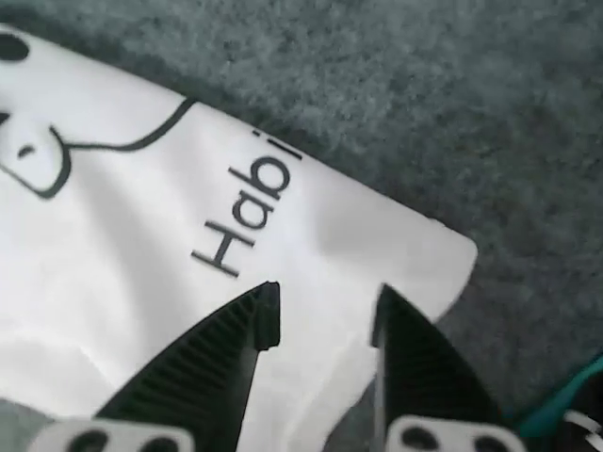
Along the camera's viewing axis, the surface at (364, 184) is 14.5 centimeters out.
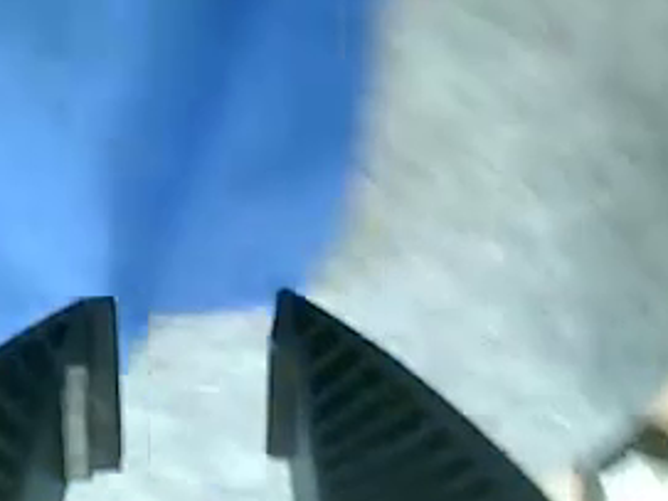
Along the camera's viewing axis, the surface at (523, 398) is 23.5 centimeters out.
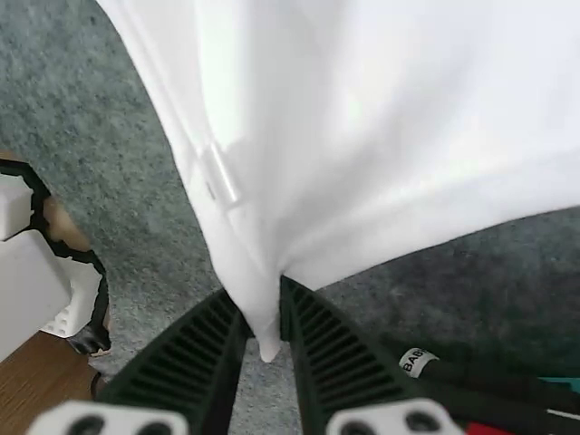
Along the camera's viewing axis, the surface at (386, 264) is 15.7 centimeters out.
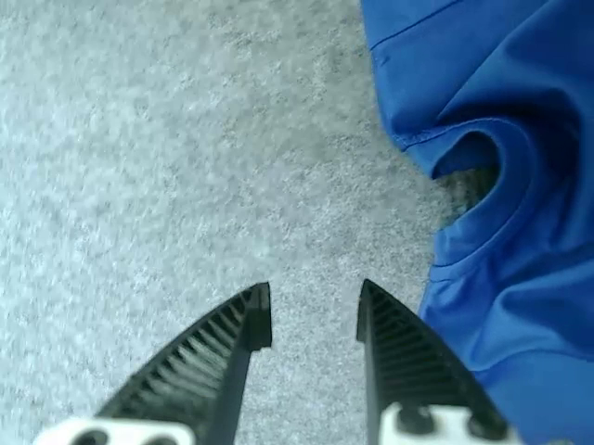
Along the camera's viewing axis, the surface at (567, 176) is 19.4 centimeters out.
